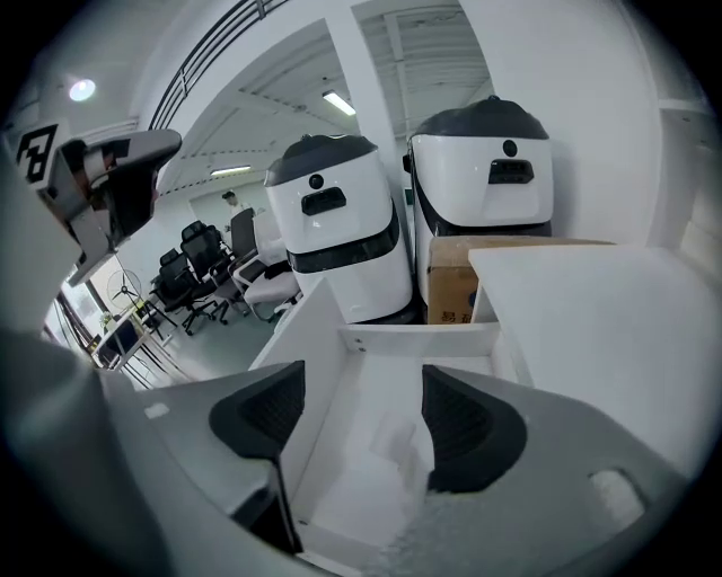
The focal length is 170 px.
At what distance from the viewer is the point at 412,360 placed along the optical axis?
1.021 ft

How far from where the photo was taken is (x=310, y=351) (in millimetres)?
241

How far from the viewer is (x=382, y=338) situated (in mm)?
304

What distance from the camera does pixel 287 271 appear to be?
1.184 metres

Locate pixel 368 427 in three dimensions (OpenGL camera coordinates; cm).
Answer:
(0.9, -23.5, -22.9)

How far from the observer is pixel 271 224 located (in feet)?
4.109

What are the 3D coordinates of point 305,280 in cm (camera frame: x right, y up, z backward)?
(-26.5, 1.7, -76.5)

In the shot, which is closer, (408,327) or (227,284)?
(408,327)

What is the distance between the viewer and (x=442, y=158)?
0.429 m

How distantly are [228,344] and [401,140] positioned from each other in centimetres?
613.3

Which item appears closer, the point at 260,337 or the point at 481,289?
the point at 481,289

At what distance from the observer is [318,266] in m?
0.718

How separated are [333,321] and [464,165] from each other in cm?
55.5

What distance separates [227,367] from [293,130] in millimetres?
4380

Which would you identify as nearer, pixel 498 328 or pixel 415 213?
pixel 498 328

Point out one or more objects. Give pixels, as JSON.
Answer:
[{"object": "drawer floor", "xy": [349, 451]}]

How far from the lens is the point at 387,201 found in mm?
634

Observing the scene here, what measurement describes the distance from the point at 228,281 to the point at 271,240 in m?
0.657
